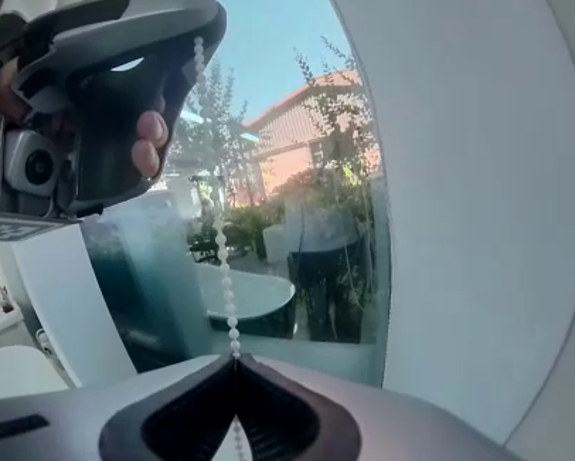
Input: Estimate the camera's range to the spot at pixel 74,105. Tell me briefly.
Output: Looking through the camera, the spot at pixel 74,105 is about 70 mm away.
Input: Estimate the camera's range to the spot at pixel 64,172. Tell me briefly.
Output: Looking through the camera, the spot at pixel 64,172 is about 75 mm away.
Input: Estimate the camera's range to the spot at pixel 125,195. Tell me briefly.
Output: Looking through the camera, the spot at pixel 125,195 is about 98 mm away.
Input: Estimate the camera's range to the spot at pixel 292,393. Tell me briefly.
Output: Looking through the camera, the spot at pixel 292,393 is about 67 mm away.
